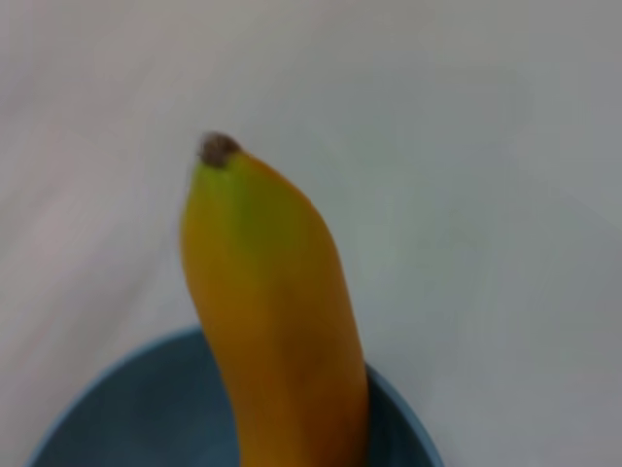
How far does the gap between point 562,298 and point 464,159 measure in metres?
0.083

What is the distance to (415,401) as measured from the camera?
0.236m

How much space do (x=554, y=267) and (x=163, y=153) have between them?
8.70 inches

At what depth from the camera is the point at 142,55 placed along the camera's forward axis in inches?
15.60

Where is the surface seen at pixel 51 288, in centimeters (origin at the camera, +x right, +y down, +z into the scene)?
(-14.1, 2.8, 31.5)

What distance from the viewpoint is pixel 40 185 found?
35.7cm

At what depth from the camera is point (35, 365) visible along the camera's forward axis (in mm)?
293

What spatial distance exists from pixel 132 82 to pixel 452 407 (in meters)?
0.285

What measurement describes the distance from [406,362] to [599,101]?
15.8 cm

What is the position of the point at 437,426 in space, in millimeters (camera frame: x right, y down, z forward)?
(46, 74, 229)

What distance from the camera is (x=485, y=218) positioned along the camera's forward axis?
0.270 meters

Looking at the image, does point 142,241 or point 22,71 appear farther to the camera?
point 22,71

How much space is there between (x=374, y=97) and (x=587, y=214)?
0.127 meters

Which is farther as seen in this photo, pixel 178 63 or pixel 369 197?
pixel 178 63

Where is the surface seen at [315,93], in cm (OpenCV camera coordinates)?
(-0.1, -8.1, 33.7)

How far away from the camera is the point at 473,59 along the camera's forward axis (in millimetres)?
319

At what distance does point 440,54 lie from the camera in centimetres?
32.7

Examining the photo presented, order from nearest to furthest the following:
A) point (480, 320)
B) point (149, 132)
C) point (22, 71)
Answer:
point (480, 320)
point (149, 132)
point (22, 71)

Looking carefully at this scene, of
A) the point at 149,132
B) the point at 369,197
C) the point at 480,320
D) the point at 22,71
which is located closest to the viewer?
the point at 480,320

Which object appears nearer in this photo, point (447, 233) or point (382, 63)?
point (447, 233)

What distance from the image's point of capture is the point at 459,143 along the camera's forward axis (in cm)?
29.4

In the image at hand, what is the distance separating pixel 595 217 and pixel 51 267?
0.899 feet

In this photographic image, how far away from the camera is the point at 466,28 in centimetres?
33.1
